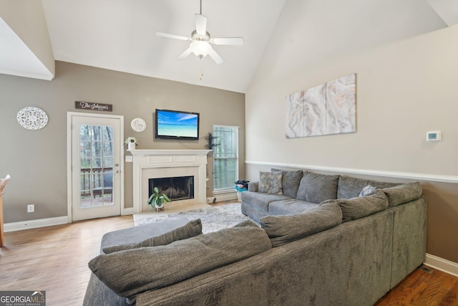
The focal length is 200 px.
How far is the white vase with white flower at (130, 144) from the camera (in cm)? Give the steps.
Edge pixels: (129, 136), (129, 150)
True size: about 28.2 cm
Size in pixels = 150 - 136 = 14 px
Depth = focal length * true size / size in pixels = 200 * 28.2 / 14 = 402.9 cm
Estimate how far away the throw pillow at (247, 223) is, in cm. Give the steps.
Edge pixels: (232, 226), (258, 226)
True size: about 15.9 cm
Size in pixels = 258 - 232 = 26 px
Depth = focal length * true size / size in pixels = 200 * 15.9 / 26 = 122.3 cm
